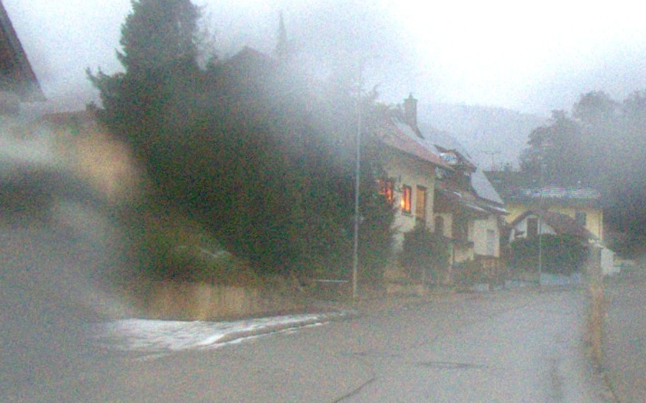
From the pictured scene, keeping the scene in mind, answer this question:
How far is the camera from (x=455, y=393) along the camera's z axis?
47.5ft

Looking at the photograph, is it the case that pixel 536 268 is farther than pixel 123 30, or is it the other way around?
pixel 536 268

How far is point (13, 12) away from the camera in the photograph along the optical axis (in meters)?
40.9

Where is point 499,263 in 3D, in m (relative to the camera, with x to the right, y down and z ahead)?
(10.50, 3.49, 73.83)

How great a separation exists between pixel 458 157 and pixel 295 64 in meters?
25.7

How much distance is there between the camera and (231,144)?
34235 mm

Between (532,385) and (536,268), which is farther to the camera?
(536,268)

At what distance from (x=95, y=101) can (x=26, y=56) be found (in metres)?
5.87

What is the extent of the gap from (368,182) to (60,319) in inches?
995

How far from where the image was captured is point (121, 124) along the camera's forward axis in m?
36.5

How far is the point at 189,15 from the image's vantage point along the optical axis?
37.6 meters

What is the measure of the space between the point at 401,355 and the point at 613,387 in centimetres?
548

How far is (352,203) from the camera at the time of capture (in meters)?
44.8

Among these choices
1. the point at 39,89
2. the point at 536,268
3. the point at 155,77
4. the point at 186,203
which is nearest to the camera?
the point at 186,203

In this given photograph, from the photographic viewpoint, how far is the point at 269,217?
33.3 m

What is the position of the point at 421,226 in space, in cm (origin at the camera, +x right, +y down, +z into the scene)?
(444, 105, 5625)

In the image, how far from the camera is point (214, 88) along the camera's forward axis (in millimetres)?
34547

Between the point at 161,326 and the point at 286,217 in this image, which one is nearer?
the point at 161,326

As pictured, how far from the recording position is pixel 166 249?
90.9ft

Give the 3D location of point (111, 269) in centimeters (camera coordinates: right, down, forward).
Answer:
(-448, 140, 2764)

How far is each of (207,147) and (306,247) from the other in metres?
4.62

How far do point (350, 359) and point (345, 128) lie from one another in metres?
26.7

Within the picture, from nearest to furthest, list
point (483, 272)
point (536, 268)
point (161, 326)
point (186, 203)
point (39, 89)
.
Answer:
point (161, 326) < point (186, 203) < point (39, 89) < point (483, 272) < point (536, 268)
